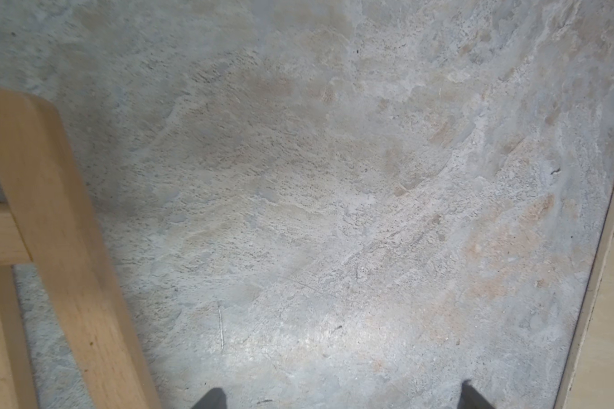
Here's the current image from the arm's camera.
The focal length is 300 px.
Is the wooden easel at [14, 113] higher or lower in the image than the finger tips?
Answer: Higher.
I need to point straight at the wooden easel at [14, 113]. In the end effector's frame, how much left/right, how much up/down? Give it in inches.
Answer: 4.3 inches left / 2.9 inches up.
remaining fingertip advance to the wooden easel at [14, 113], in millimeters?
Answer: About 42 millimeters.
